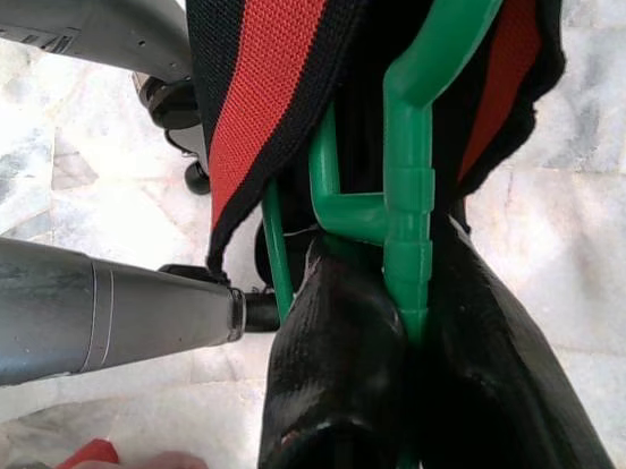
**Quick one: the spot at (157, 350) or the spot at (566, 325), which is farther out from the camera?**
spot at (566, 325)

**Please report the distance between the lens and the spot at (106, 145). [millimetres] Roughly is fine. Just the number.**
855

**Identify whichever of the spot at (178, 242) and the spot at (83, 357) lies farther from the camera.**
spot at (178, 242)

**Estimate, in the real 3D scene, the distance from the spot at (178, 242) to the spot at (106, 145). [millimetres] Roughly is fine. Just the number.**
233

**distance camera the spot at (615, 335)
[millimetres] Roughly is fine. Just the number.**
746

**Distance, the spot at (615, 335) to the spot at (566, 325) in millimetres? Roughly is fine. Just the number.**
77

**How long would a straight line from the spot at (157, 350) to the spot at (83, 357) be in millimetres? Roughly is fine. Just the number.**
76

